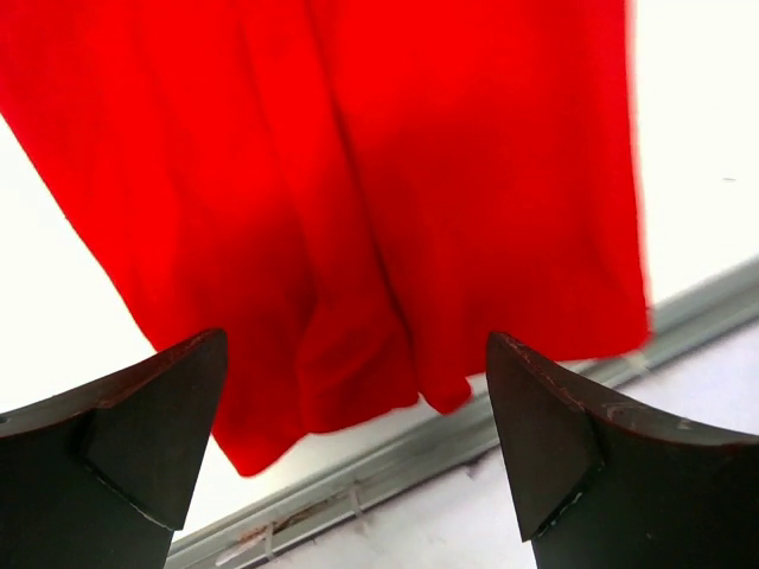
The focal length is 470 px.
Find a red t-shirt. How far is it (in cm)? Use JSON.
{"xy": [362, 186], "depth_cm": 17.4}
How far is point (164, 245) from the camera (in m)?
0.174
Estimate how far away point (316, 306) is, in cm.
19.0
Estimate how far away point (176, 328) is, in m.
0.187
